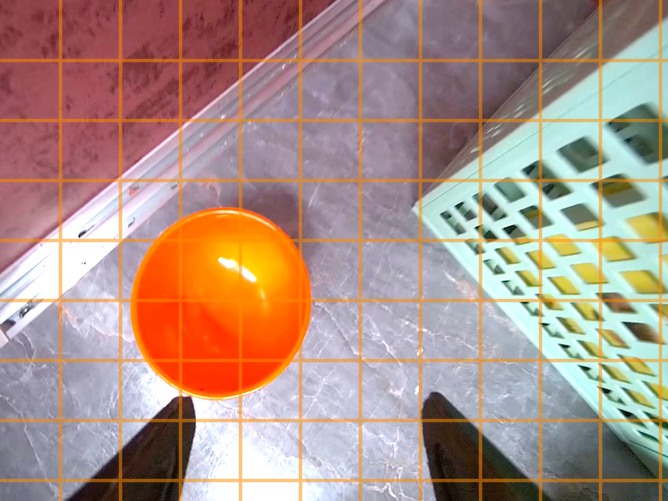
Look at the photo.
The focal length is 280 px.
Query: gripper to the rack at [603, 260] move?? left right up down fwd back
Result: You'd move 155 millimetres right, 17 millimetres up and 66 millimetres forward.
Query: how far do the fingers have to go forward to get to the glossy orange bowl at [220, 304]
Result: It's 115 millimetres.
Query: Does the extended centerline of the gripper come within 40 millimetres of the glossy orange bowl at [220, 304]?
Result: no
